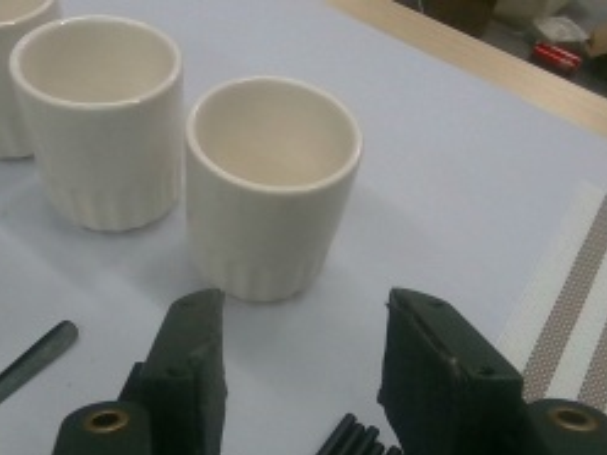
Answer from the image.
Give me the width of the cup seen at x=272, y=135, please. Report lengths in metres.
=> 0.056
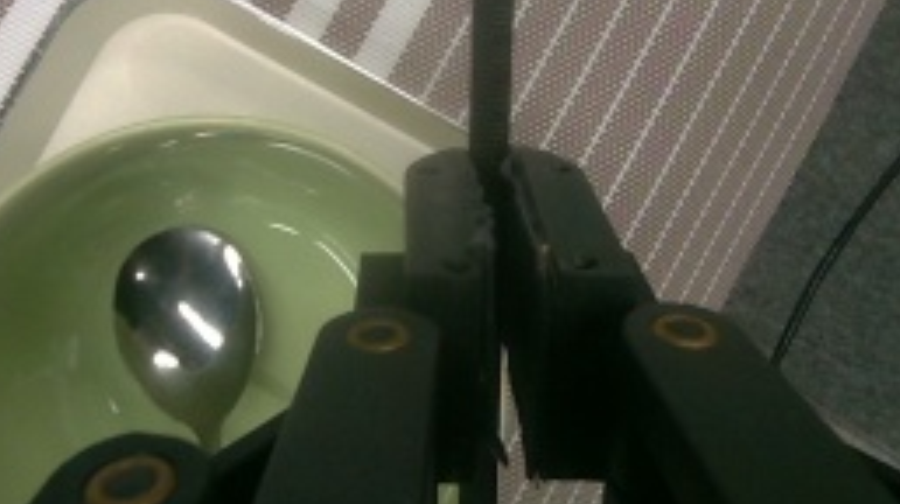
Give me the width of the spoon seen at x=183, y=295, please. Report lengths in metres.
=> 0.034
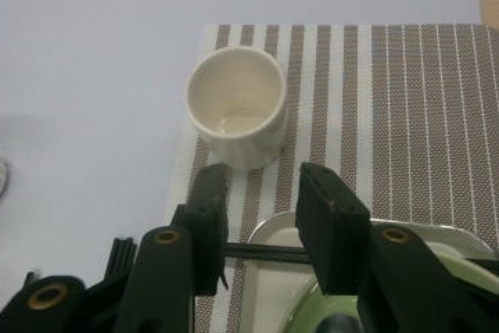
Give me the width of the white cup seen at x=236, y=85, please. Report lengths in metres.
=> 0.061
